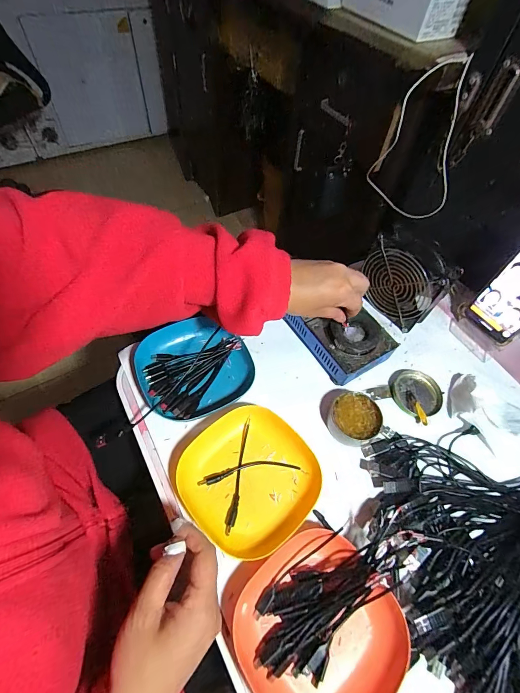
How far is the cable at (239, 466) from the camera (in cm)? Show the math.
Endpoints: (249, 420), (227, 535)
Actual size ≈ 13.6 cm
Apparent size = √((249 - 227)² + (535 - 420)²) = 117 px
Focal length ≈ 330 px
Distance from the camera = focal length × actual size / apparent size = 330 × 13.6 / 117 = 38.4 cm
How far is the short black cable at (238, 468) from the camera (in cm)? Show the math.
Endpoints: (197, 483), (300, 466)
Actual size ≈ 12.1 cm
Apparent size = √((300 - 197)² + (483 - 466)²) = 104 px
Distance from the camera = focal length × actual size / apparent size = 330 × 12.1 / 104 = 38.4 cm
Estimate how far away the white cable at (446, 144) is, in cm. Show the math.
Endpoints: (444, 58), (414, 220)
Actual size ≈ 26.9 cm
Apparent size = √((444 - 414)² + (220 - 58)²) = 165 px
Distance from the camera = focal length × actual size / apparent size = 330 × 26.9 / 165 = 53.8 cm
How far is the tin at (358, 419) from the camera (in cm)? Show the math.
Endpoints: (326, 419), (383, 419)
Actual size ≈ 7.2 cm
Apparent size = 383 - 326 = 57 px
Distance from the camera = focal length × actual size / apparent size = 330 × 7.2 / 57 = 41.7 cm
